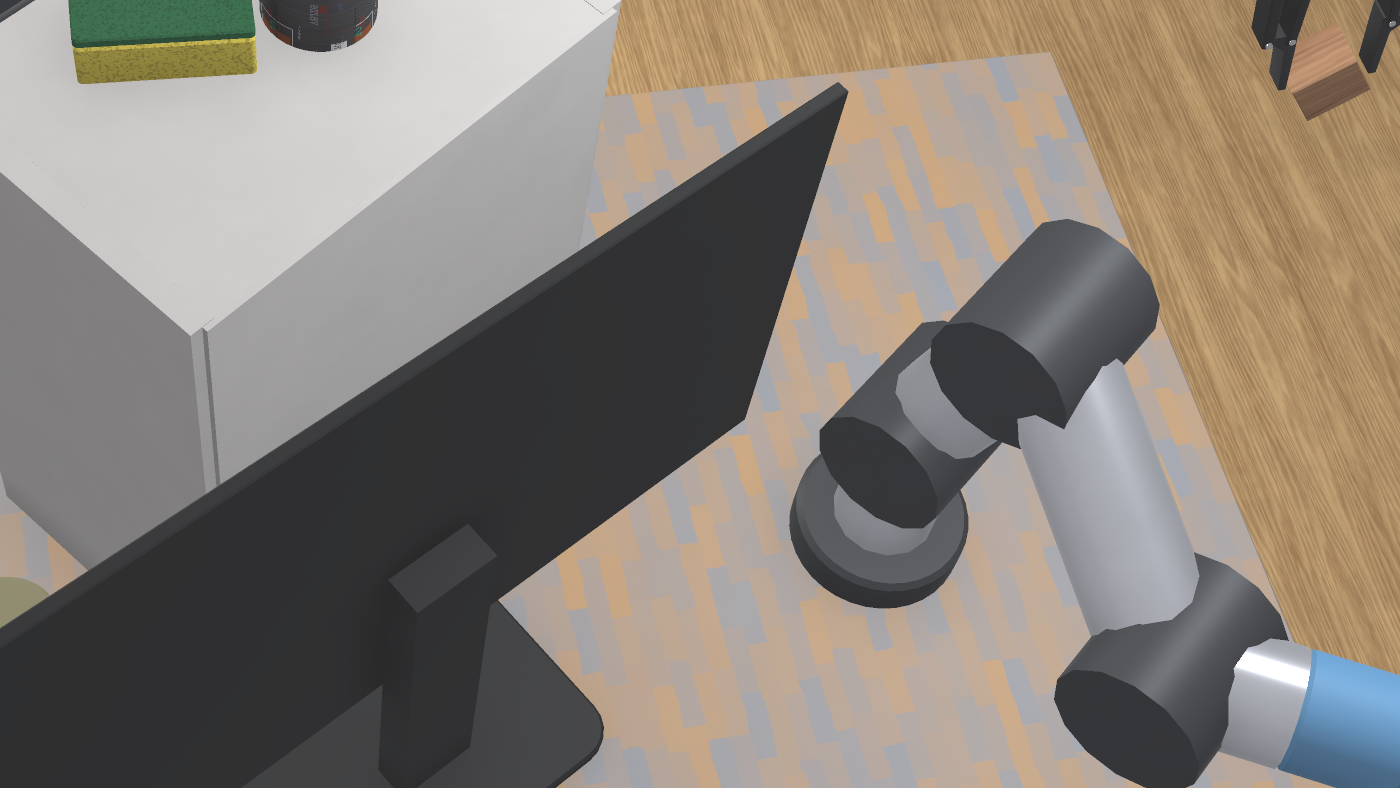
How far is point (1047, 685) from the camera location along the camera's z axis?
4.913 ft

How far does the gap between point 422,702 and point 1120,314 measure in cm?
46.2

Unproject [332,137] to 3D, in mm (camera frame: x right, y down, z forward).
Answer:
(-190, -132, 1120)

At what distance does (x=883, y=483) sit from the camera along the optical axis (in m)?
1.392

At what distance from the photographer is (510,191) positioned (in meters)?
1.236

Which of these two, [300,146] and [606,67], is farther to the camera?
[606,67]

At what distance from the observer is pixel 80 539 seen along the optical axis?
4.605 feet

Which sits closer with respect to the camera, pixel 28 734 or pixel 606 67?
pixel 28 734

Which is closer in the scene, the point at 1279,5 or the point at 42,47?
the point at 42,47

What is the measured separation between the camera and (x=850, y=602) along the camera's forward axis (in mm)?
1505

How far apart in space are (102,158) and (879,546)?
2.031 ft

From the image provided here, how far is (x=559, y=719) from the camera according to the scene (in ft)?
4.663

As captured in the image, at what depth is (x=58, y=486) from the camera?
136.0 centimetres

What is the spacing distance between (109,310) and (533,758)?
0.456 meters

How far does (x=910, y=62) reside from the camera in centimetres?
295.1

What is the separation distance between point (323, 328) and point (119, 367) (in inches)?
4.26

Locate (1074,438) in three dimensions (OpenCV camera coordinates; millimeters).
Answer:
(212, 25, 1229)
